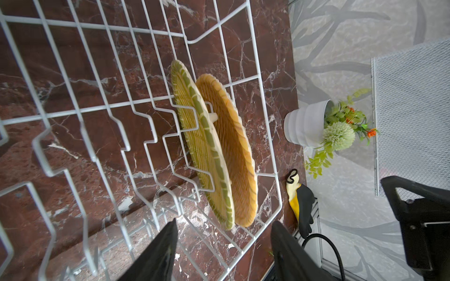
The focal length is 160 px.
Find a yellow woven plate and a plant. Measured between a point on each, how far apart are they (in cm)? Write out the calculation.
Yellow woven plate: at (235, 144), depth ~ 13.9 cm
Plant: at (344, 120), depth ~ 39.3 cm
Difference across the image ~ 29.4 cm
Depth difference = 39.3 - 13.9 = 25.4 cm
Straight-line distance = sqrt(difference across the image**2 + depth difference**2) = sqrt(29.4**2 + 25.4**2) = 38.9 cm
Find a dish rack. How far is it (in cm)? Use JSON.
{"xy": [158, 217], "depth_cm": 24.0}
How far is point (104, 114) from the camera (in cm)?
19.8
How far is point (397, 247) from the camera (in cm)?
52.1
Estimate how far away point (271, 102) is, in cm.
44.7
